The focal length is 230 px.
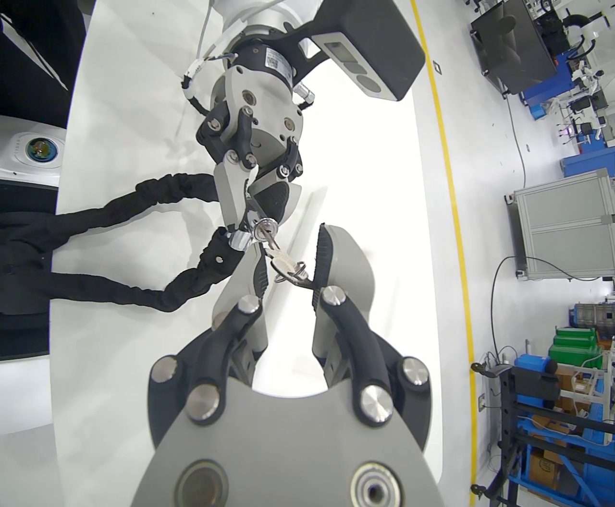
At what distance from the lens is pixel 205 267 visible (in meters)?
0.20

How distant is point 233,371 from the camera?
0.07 m

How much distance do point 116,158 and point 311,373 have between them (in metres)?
0.35

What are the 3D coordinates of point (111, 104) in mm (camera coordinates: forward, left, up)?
(251, 216, 162)

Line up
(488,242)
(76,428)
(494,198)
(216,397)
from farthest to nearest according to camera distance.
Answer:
(494,198), (488,242), (76,428), (216,397)

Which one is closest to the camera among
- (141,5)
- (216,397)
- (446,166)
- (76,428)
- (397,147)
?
(216,397)

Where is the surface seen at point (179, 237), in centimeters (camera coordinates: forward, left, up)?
(27.1, 14.2, 0.8)

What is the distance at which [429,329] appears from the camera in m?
0.46

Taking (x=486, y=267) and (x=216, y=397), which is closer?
(x=216, y=397)

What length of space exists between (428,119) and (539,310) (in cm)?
282.1

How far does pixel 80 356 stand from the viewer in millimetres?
216

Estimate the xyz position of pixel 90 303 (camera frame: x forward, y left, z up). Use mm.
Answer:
(225, 214, -61)

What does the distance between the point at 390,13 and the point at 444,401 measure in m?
2.00

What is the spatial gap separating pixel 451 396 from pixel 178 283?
2.01 m

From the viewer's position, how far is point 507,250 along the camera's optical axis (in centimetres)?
225.0

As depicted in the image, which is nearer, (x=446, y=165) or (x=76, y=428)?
(x=76, y=428)

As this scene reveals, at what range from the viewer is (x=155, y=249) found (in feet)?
0.85

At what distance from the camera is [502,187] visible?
94.71 inches

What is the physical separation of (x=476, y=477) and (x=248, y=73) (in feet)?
9.35

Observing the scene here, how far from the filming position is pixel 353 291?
0.306ft

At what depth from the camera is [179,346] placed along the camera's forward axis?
25.9 centimetres

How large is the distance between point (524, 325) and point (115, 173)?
351.6cm

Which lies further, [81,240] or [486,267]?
[486,267]
